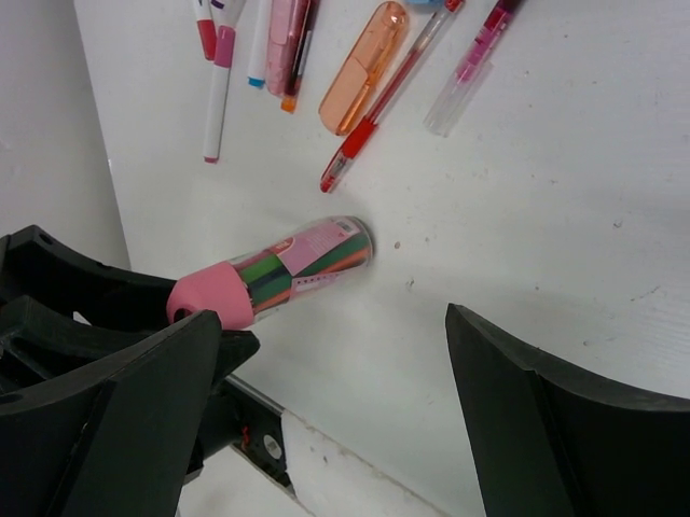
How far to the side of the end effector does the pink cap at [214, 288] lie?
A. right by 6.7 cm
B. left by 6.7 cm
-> B. left by 6.7 cm
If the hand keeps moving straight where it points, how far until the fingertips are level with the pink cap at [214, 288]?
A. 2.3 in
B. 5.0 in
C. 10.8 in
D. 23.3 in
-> A. 2.3 in
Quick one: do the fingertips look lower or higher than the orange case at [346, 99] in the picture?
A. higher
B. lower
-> B. lower
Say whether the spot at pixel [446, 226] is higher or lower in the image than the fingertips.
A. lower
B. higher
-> B. higher
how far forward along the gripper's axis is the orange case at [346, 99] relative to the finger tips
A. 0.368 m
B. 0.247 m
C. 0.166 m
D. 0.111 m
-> C. 0.166 m
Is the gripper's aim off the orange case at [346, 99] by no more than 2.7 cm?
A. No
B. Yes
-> B. Yes
